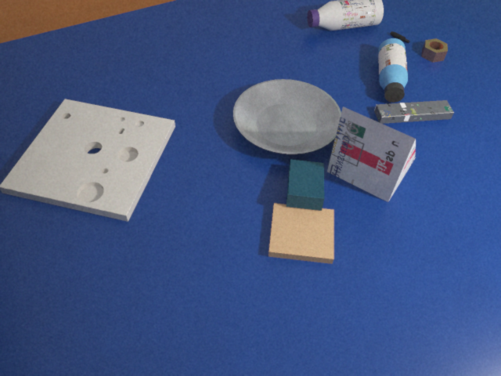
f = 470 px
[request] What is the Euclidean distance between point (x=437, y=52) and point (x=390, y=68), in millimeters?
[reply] 131
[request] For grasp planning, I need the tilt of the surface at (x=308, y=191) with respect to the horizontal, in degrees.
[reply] 10
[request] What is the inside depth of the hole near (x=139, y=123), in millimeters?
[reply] 5
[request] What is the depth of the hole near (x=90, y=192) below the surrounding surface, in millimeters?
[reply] 7
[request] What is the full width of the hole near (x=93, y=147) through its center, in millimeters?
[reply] 24
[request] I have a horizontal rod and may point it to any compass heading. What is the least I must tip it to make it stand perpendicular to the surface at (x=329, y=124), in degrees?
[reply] 54
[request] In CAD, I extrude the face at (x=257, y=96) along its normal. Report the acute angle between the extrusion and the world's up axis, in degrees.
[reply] 36
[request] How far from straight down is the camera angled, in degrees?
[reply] 39
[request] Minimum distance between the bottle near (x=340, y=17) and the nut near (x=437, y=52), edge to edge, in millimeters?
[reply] 90
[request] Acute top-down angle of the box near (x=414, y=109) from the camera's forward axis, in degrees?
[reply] 81
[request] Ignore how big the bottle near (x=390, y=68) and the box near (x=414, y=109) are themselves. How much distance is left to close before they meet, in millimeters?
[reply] 7
